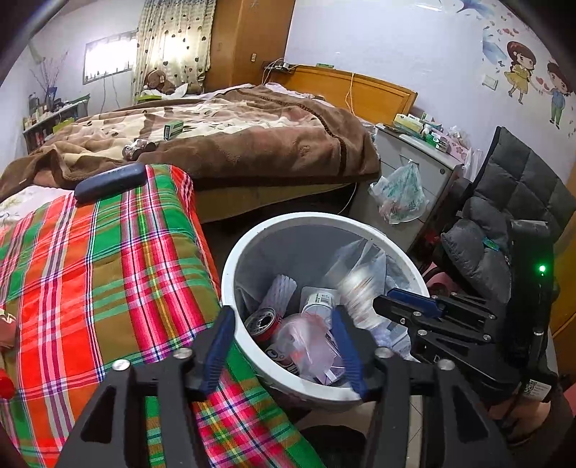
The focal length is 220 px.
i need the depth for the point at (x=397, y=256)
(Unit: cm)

About 27.5 cm.

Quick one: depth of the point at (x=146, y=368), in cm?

I'd estimate 6.4 cm.

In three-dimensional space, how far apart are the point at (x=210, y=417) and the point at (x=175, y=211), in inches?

Looks like 10.1 in.

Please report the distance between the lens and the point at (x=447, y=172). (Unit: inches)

I'd say 26.1 in.

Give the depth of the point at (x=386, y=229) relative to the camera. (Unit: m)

That's 1.000 m.

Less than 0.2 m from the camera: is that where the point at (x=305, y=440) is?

yes

